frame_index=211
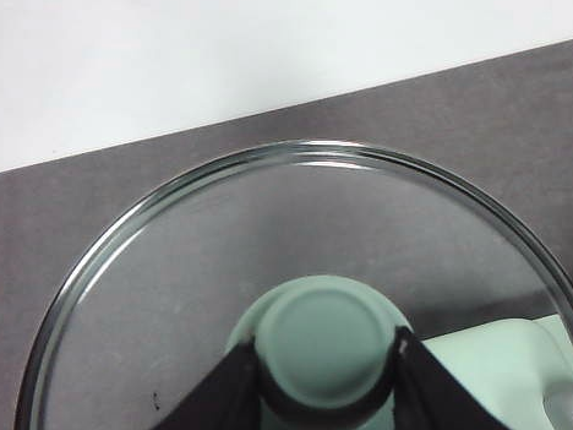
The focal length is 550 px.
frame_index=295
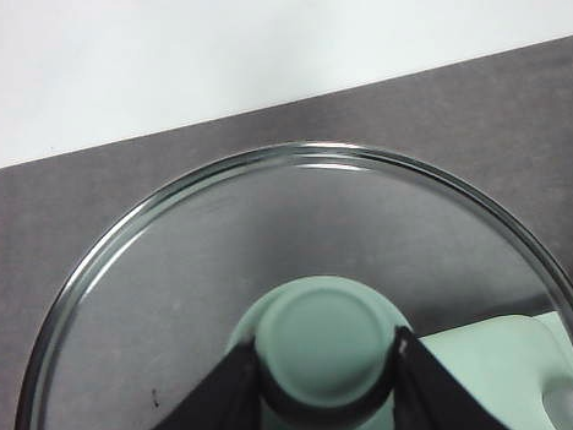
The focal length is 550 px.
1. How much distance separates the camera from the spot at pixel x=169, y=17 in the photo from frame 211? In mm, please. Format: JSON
{"answer_mm": 496}
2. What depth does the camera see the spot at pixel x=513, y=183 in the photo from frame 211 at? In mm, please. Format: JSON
{"answer_mm": 546}
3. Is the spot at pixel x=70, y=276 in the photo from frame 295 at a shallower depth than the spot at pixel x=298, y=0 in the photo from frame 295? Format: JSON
{"answer": true}
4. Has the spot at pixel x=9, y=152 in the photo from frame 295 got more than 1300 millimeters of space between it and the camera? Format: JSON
{"answer": false}
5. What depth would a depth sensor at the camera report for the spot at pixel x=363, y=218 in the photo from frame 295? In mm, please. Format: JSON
{"answer_mm": 454}
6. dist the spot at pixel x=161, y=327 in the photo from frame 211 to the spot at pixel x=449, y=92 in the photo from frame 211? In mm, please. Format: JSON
{"answer_mm": 392}
